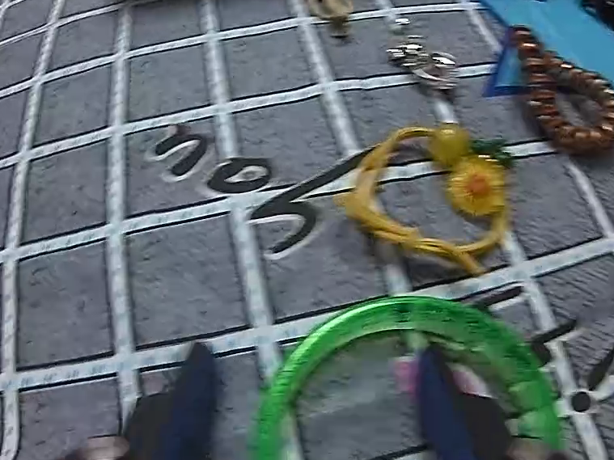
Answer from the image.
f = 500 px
the flower near (479, 182) - width	1.9 cm
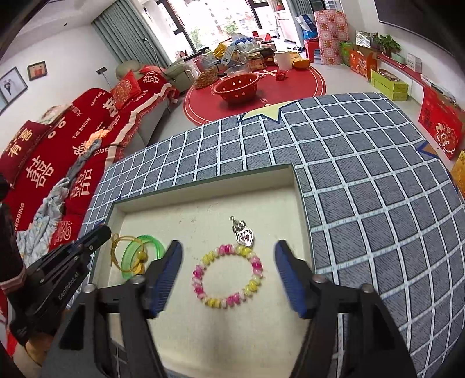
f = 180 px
the heart pendant near (244, 236) - width	1.9 cm
